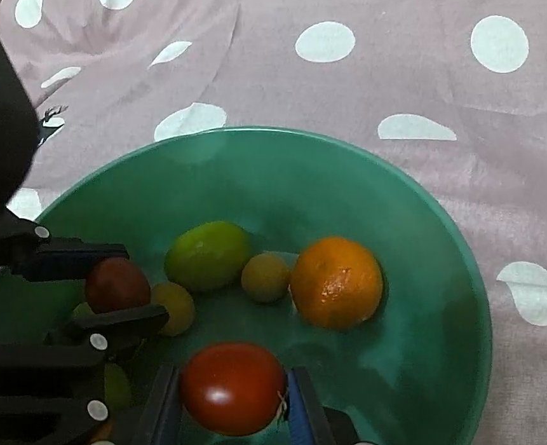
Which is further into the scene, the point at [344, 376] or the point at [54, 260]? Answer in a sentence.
Of the point at [344, 376] and the point at [54, 260], the more distant from the viewpoint is the point at [344, 376].
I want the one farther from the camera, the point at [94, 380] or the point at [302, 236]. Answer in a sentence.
Between the point at [94, 380] and the point at [302, 236], the greater distance from the camera belongs to the point at [302, 236].
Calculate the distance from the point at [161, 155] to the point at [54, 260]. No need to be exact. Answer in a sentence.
The segment joining the point at [161, 155] and the point at [54, 260] has a length of 3in.
